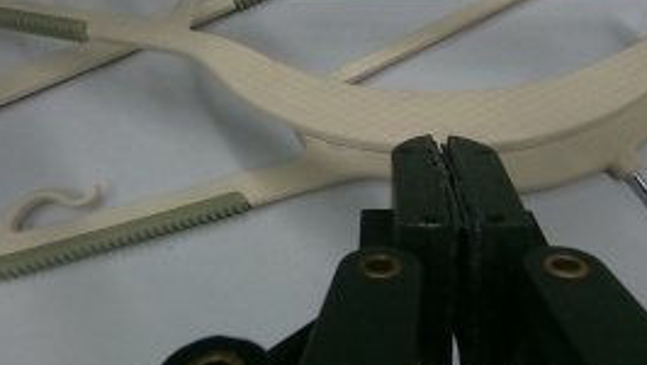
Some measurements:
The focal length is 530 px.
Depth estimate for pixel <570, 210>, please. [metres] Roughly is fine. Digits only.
0.14

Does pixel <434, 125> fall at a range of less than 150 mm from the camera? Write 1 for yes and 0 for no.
1

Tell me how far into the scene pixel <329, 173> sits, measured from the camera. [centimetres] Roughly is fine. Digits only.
15

